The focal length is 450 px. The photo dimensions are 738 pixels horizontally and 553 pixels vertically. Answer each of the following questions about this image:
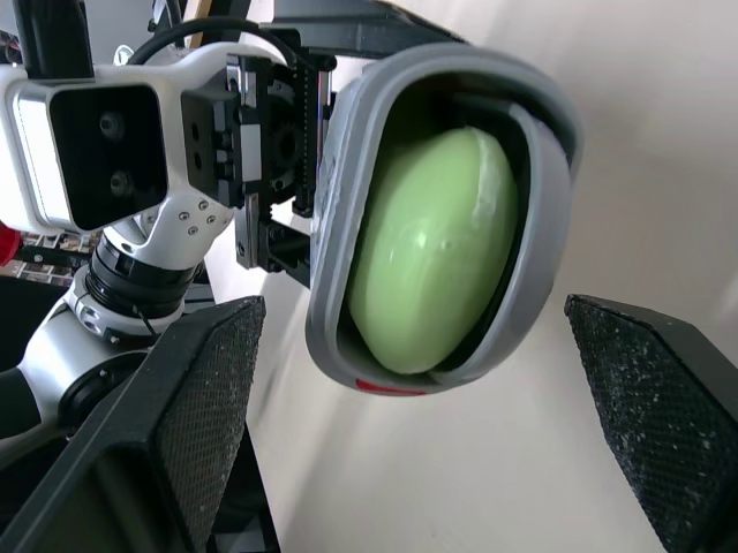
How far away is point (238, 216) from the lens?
17.1cm

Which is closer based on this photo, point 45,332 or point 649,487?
point 649,487

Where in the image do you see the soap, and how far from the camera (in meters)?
(432, 248), 0.070 meters

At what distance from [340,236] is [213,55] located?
13.5 centimetres

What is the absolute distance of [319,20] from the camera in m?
0.12

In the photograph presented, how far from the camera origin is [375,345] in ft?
0.28

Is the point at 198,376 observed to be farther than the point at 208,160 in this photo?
No

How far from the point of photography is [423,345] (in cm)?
7.8

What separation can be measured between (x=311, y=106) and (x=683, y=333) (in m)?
0.14

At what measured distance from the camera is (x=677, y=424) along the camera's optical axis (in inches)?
2.62

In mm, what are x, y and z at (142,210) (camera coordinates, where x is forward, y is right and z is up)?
(157, -80, 24)

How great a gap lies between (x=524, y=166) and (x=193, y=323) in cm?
6.2

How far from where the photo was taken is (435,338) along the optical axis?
78 millimetres

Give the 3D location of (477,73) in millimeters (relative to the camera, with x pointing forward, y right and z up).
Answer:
(75, 18, 34)

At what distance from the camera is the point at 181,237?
273mm

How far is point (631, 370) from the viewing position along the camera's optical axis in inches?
2.99

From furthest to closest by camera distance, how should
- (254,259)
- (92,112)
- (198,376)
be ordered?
1. (254,259)
2. (92,112)
3. (198,376)

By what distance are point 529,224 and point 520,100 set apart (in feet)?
0.08
